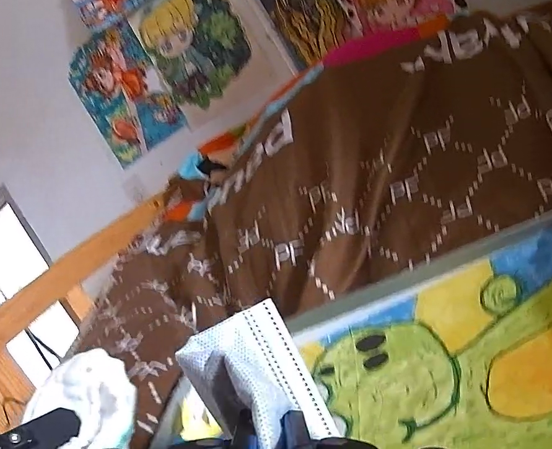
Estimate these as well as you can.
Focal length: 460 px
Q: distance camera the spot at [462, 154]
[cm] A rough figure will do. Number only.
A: 46
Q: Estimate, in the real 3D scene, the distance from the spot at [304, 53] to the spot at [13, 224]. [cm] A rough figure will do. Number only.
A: 117
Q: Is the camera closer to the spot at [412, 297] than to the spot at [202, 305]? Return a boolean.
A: true
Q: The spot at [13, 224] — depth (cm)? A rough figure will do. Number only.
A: 148
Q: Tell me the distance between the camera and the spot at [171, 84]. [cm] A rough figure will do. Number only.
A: 114
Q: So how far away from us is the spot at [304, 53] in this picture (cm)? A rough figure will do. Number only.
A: 102
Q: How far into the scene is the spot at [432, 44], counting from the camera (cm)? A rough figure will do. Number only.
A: 57
